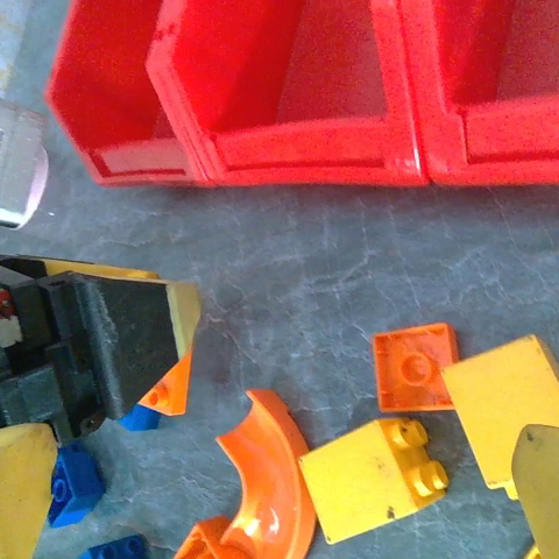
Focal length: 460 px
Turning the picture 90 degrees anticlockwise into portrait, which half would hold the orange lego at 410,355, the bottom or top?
Top.

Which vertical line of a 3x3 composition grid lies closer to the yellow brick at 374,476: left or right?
Right.

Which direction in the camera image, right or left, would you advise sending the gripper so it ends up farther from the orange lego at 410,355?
Left.

